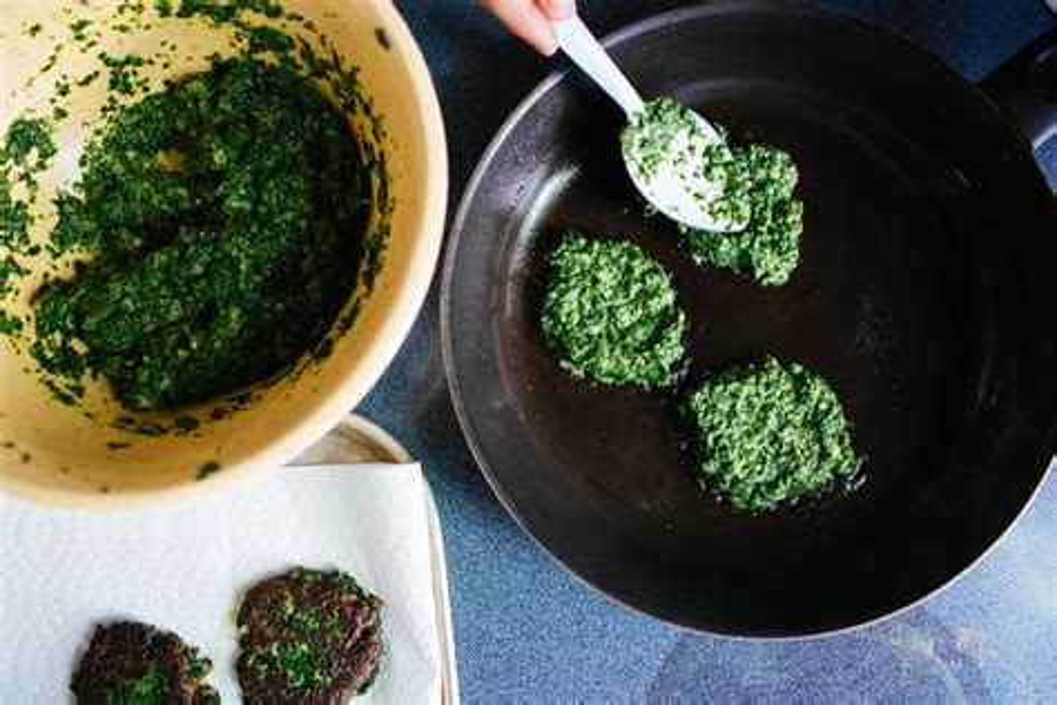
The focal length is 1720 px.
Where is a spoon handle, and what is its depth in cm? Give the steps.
Position in the image: (596, 63)
Edges: (560, 21), (638, 110)
Size in the image = sqrt((638 - 560)**2 + (110 - 21)**2) = 118 px
True size ~ 5.2 cm
Depth = focal length * true size / size in the image = 1720 * 5.2 / 118 = 75.8 cm
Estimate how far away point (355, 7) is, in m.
0.675
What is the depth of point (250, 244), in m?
0.716
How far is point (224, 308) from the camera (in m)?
0.714
